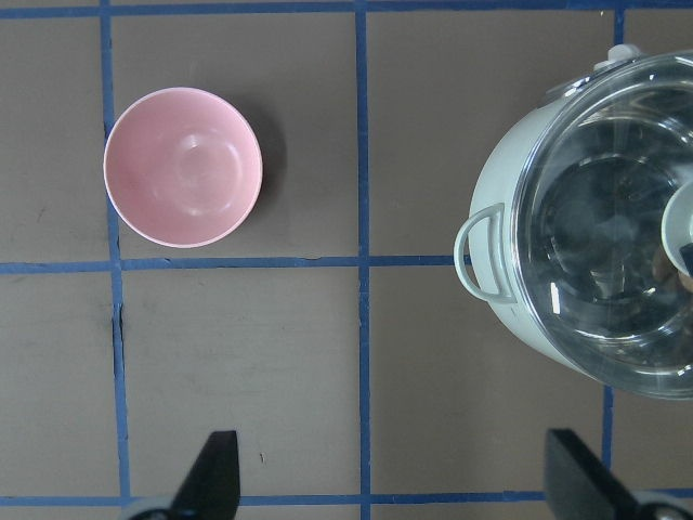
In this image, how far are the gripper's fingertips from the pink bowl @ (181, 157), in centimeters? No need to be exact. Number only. 38
